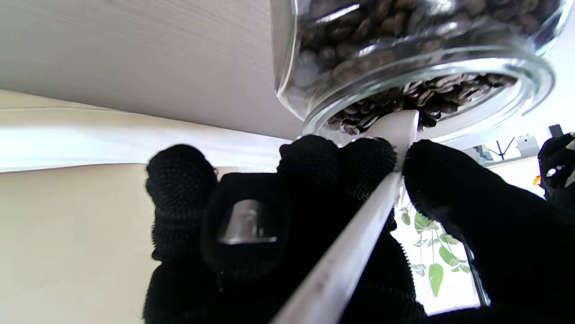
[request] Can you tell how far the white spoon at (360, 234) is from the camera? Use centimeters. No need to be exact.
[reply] About 6 cm.
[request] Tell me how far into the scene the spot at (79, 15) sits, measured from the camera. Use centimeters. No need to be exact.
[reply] Looks like 17 cm.
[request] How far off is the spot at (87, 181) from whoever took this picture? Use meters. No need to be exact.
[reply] Looks like 0.26 m.
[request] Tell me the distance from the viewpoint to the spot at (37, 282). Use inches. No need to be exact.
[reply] 8 in or so.
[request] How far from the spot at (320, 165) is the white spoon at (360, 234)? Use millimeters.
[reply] Approximately 22 mm.
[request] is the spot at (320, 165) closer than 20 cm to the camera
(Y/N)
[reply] Y.
